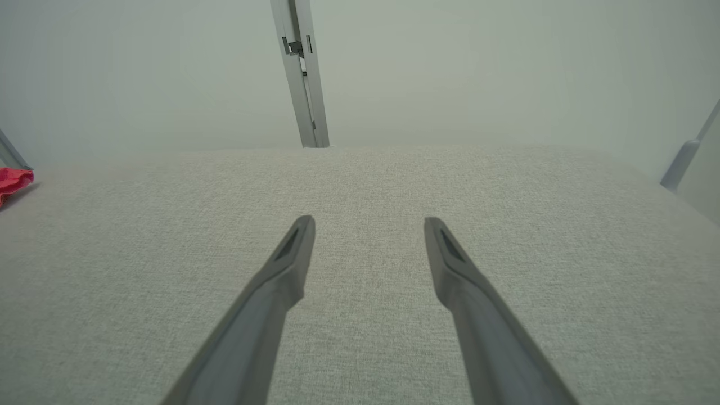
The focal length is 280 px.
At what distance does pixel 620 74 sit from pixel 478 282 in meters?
0.815

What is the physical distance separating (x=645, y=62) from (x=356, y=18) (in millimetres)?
638

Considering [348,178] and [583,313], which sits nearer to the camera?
[583,313]

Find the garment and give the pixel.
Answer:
(14, 181)

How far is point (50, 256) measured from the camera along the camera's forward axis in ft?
0.871

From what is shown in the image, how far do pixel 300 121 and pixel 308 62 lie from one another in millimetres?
147

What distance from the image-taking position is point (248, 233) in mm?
268

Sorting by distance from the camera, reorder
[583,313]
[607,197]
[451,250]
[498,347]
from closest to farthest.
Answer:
[498,347] → [451,250] → [583,313] → [607,197]

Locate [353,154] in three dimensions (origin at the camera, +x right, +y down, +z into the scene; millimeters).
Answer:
(-9, -70, 414)

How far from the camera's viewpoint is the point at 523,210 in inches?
10.81

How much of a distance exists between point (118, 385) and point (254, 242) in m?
0.132

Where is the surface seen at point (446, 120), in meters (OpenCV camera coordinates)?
(0.216, -0.202, 0.689)

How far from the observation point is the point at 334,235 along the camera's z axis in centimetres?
25.7

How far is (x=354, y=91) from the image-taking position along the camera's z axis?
2.192 feet

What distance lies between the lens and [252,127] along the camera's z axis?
29.21 inches

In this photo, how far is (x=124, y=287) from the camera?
22.7cm

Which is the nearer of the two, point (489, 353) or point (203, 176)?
point (489, 353)

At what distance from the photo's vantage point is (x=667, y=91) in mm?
603
